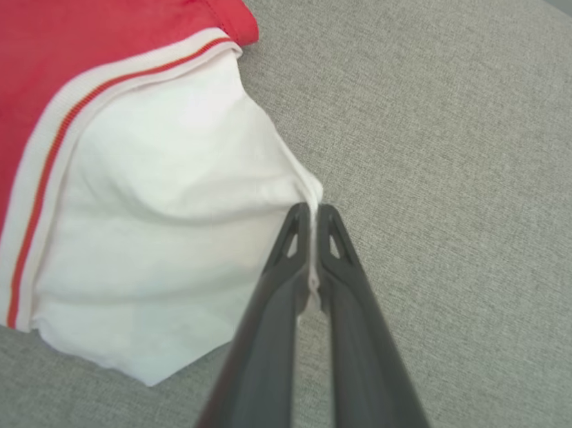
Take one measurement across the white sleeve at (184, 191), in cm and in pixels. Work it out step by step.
True size ≈ 12.7 cm
Opposite edges: (79, 356), (247, 94)
Apparent size = √((247 − 79)² + (356 − 94)²) = 311 px
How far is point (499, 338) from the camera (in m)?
0.171
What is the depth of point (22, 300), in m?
0.126
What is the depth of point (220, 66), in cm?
14.6
